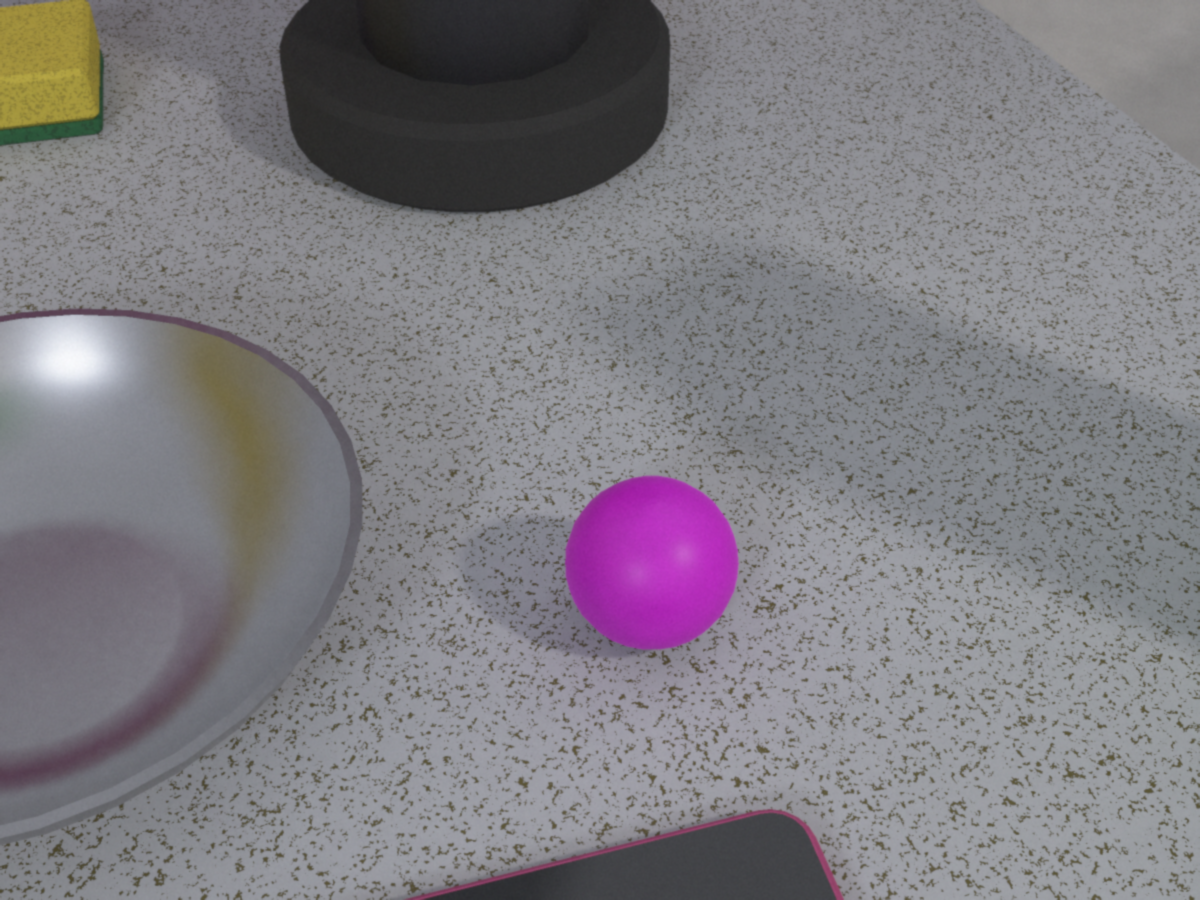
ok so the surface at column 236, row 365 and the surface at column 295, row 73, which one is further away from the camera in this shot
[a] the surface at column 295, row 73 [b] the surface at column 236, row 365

[a] the surface at column 295, row 73

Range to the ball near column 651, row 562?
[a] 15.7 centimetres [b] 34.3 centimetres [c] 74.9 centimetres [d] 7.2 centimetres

[b] 34.3 centimetres

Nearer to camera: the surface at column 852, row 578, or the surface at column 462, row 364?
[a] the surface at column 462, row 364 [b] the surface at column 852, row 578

[b] the surface at column 852, row 578

